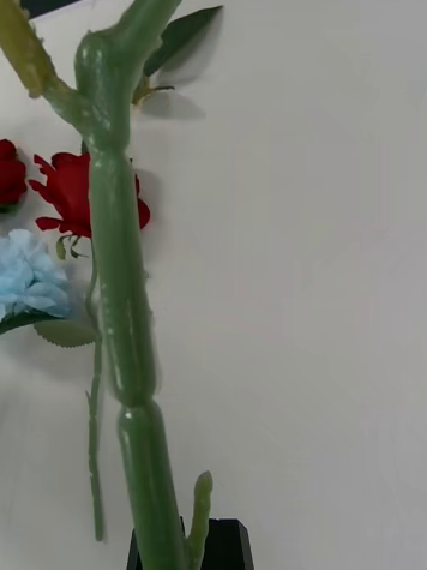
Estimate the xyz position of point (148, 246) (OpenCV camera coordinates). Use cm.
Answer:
(-5.2, -3.0, 37.3)

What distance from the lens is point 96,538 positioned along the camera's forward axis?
0.36 metres

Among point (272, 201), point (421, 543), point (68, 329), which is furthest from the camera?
point (68, 329)

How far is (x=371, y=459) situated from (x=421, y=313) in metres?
0.09

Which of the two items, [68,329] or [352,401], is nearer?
[352,401]

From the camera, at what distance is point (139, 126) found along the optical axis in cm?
39.5

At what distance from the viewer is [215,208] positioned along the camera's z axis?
345 mm

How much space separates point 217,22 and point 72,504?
0.40 m

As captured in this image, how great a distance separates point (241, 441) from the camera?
0.31m

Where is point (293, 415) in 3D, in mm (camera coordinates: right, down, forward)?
(49, 81, 295)

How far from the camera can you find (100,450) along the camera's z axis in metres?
0.37

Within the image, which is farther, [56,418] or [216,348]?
[56,418]

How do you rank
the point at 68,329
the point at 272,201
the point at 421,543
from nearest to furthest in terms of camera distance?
the point at 421,543 < the point at 272,201 < the point at 68,329

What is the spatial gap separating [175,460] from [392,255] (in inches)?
7.89

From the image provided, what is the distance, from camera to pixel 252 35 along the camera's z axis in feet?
1.15

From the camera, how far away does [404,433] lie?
26.2 cm

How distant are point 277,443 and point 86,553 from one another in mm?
195

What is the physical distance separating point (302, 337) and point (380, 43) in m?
0.19

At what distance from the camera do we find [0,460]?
1.420 feet

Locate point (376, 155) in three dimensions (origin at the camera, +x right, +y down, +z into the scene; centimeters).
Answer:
(9.7, -7.8, 29.1)

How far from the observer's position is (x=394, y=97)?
29.0cm

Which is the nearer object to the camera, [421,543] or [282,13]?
[421,543]

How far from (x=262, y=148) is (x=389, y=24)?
0.340 ft
